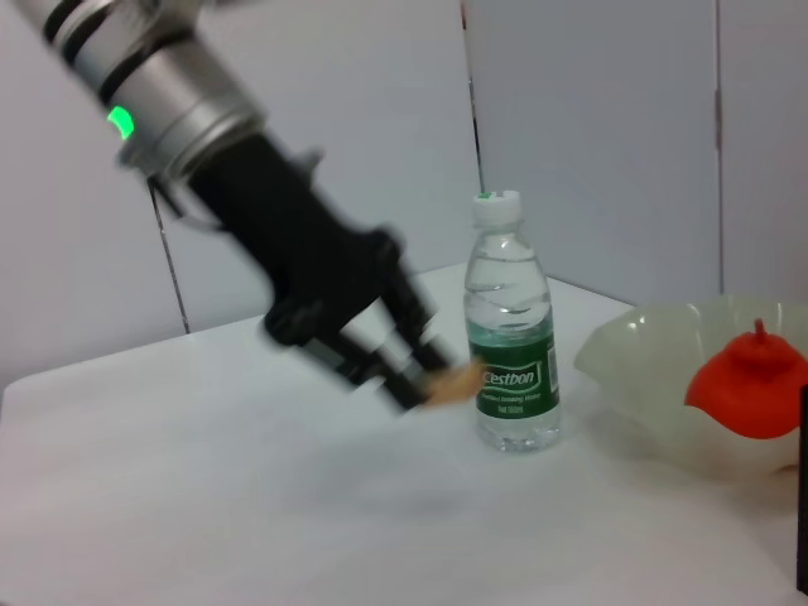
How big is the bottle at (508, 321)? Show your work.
Actual size ≈ 18.2 cm
Opposite edges: (498, 194), (520, 451)
Size in the image = √((520 − 498)² + (451 − 194)²) = 258 px
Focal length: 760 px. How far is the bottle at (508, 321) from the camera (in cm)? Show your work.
Distance = focal length × actual size ÷ size in the image = 760 × 18.2 ÷ 258 = 53.6 cm
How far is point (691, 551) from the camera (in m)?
0.417
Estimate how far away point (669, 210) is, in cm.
69.8
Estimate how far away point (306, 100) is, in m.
0.881
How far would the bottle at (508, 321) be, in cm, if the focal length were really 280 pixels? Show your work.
Distance = focal length × actual size ÷ size in the image = 280 × 18.2 ÷ 258 = 19.8 cm
